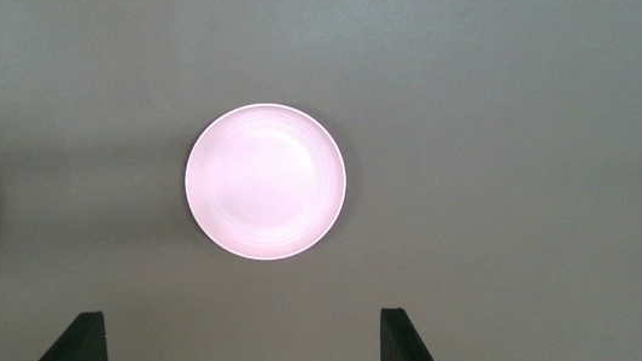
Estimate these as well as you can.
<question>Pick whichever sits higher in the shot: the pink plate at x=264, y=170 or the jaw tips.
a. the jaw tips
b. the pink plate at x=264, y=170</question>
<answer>b</answer>
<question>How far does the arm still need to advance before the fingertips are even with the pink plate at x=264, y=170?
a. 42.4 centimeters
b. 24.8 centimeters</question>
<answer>a</answer>
